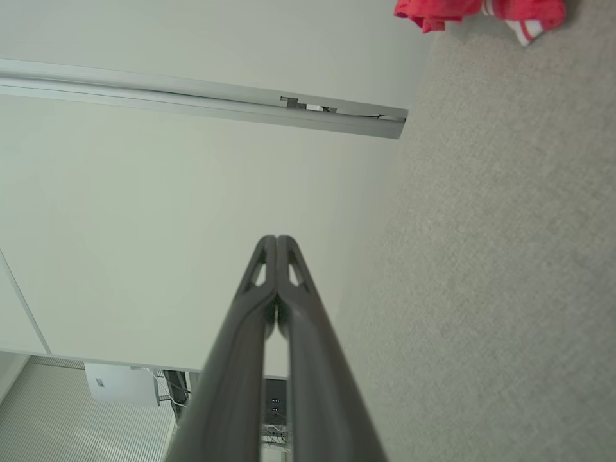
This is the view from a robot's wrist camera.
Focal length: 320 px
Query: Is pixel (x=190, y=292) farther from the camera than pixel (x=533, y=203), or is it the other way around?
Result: pixel (x=190, y=292)
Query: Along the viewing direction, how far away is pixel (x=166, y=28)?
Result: 21.4 in
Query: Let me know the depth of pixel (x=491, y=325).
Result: 7.7 in
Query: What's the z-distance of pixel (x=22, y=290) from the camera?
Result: 36.4 in
